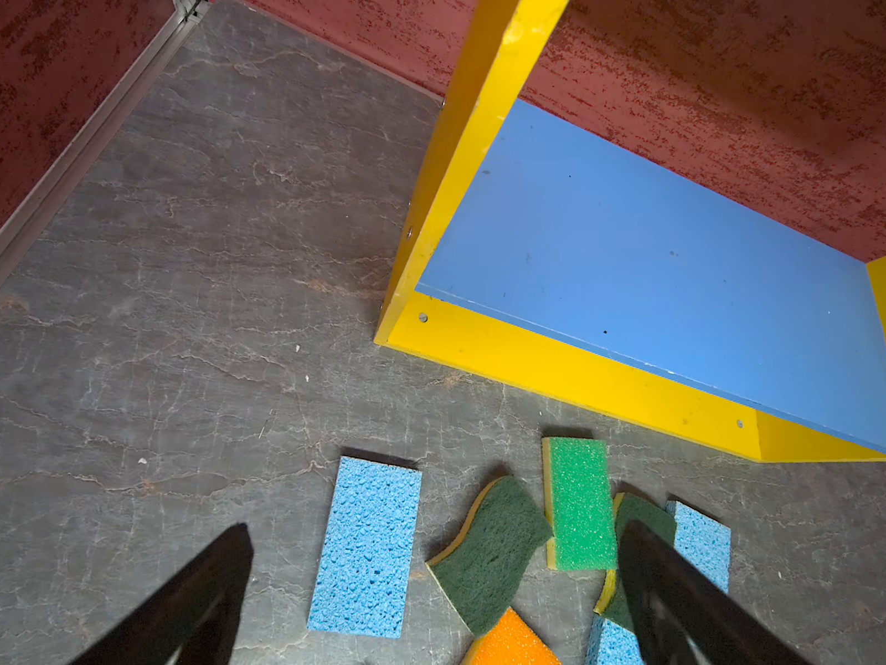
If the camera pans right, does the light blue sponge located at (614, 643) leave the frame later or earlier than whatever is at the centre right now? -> later
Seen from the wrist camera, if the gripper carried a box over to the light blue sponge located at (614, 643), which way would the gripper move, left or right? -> right
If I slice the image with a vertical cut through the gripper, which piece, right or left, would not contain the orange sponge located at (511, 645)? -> left
